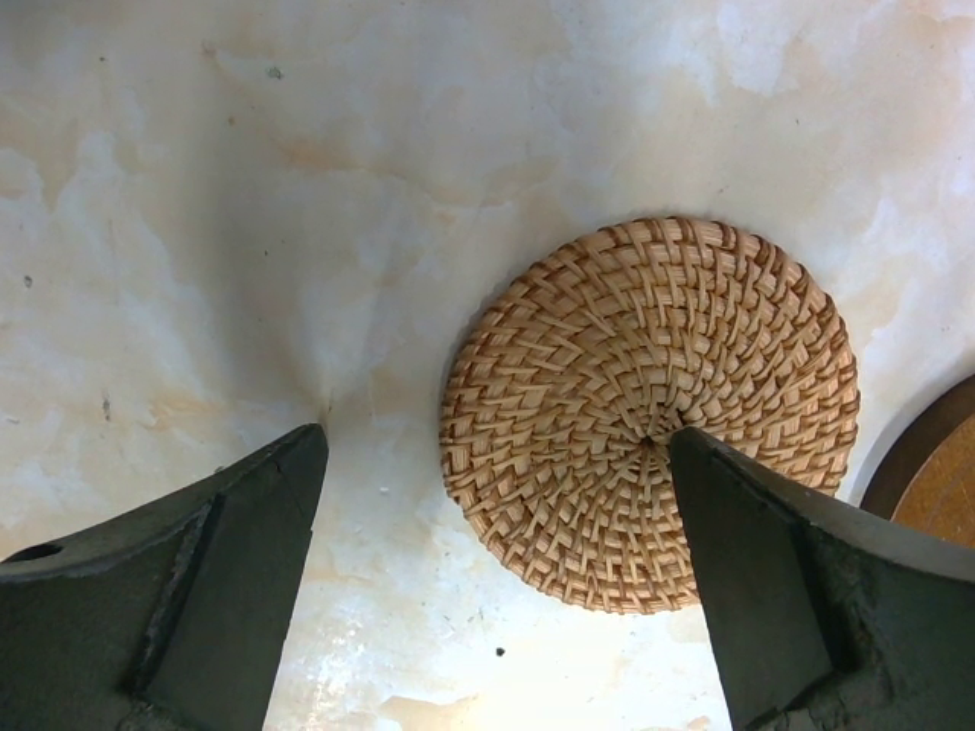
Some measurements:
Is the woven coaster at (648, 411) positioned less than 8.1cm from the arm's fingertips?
yep
